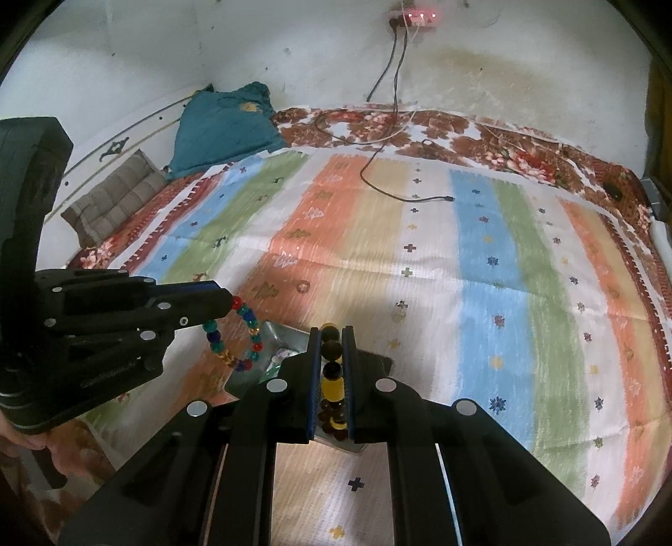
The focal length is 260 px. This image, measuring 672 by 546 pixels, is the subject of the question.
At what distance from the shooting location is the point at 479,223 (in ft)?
1.402

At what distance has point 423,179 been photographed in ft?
1.781

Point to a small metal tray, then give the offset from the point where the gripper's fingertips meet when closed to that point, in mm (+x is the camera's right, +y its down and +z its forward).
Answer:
(279,333), offset (-60, 25, 135)

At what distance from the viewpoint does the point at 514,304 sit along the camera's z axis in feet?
0.996

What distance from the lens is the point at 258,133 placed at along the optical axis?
732 mm

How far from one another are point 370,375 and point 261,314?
0.270 meters

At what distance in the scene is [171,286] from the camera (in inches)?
5.06

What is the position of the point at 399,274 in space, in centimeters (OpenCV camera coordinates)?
(9.2, 0.0, 36.4)

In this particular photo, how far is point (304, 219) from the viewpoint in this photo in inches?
18.52

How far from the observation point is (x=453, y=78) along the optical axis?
0.646 m

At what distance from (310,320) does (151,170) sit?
83.9 centimetres

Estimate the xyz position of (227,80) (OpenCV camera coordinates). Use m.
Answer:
(-0.511, -0.919, 0.882)

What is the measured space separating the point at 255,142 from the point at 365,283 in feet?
2.098

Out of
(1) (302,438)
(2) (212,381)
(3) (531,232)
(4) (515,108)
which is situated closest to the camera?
(1) (302,438)

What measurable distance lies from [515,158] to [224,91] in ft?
4.093

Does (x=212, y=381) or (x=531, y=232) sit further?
(x=531, y=232)

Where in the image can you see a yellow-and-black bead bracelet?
[331,384]

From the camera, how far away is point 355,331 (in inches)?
12.39

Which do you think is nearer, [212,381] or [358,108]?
[212,381]
